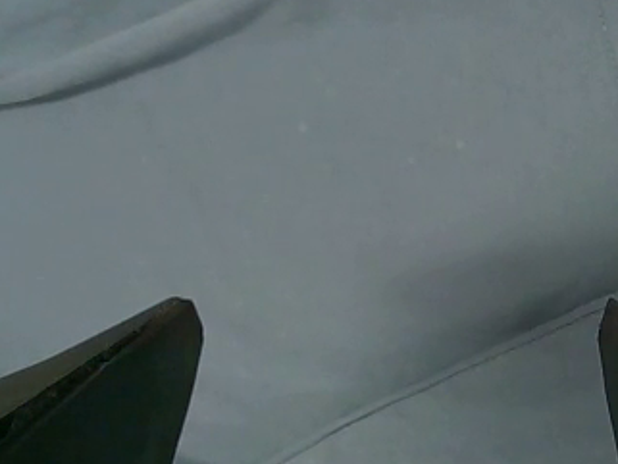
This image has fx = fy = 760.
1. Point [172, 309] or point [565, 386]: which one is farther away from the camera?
Point [565, 386]
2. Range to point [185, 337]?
0.150 m
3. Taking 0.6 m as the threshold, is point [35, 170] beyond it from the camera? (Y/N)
N
